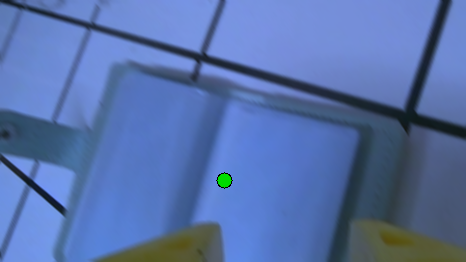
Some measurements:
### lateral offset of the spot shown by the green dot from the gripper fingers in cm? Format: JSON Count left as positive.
{"left_cm": 2.2}

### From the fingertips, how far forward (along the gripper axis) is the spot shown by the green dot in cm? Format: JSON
{"value_cm": 5.6}

